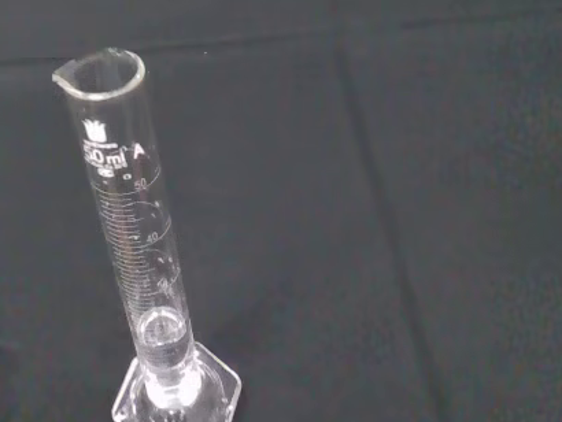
Operator: How far is the cylinder from me, looking through this camera? Report lengths in millimetres. Don't guess: give N/A if it isn't shown.
Robot: About 312 millimeters
Operator: Is the distance from the camera to the spot at pixel (55, 162) smaller than the distance from the camera to the spot at pixel (165, 295)? Write 1 for yes and 0 for no.
Robot: 0
Operator: how about the spot at pixel (384, 210), is it farther than 320 millimeters from the camera
Write 1 for yes and 0 for no.
Robot: 1
